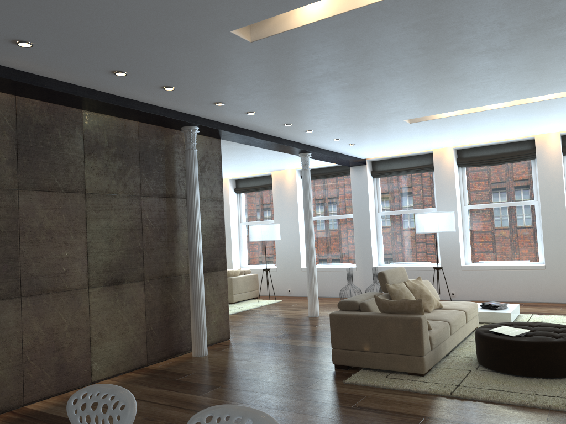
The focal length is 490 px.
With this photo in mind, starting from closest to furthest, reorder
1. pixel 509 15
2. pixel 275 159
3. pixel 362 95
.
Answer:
pixel 509 15, pixel 362 95, pixel 275 159

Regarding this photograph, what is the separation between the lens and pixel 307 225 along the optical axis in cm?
866

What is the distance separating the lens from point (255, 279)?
37.6ft

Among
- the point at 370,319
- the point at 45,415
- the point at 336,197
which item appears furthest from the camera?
the point at 336,197

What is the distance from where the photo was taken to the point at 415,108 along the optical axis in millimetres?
6335

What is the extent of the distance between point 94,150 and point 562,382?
5.12 meters

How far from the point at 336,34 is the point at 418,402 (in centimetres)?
307

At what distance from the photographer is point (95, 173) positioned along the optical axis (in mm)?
5330

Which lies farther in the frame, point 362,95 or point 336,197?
point 336,197

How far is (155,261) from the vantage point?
5.96 metres

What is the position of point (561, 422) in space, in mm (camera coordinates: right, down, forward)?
(2000, 1508, 3515)

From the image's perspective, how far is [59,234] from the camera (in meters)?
4.93

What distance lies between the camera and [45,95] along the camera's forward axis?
4652 millimetres

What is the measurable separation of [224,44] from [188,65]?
1.87 ft

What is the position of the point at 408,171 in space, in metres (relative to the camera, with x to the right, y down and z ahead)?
(2.66, -0.85, 10.36)

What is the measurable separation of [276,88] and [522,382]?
3.67 m

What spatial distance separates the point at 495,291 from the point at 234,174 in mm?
6307

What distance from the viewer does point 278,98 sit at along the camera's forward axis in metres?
5.54

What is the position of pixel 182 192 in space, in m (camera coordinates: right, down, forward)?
(-1.32, -0.25, 6.43)

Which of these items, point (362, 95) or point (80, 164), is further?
point (362, 95)

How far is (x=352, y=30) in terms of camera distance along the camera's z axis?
12.4 ft

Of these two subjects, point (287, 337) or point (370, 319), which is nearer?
point (370, 319)

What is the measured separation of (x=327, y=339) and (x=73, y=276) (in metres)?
3.38
